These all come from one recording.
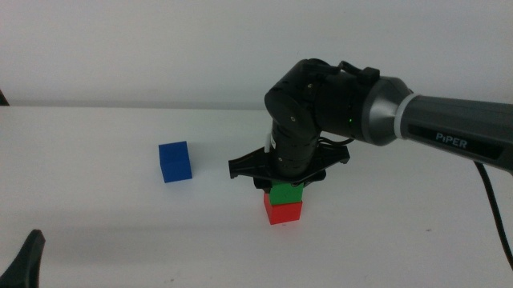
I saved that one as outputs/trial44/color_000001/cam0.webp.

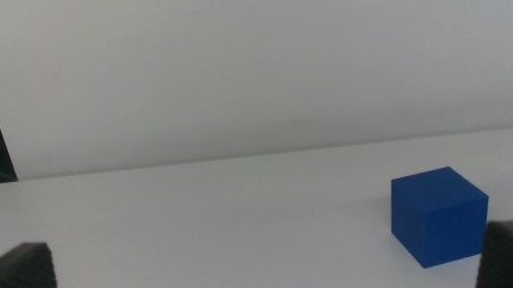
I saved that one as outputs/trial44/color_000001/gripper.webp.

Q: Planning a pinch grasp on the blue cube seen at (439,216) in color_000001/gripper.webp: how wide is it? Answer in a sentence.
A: The estimated width of the blue cube seen at (439,216) in color_000001/gripper.webp is 76 mm.
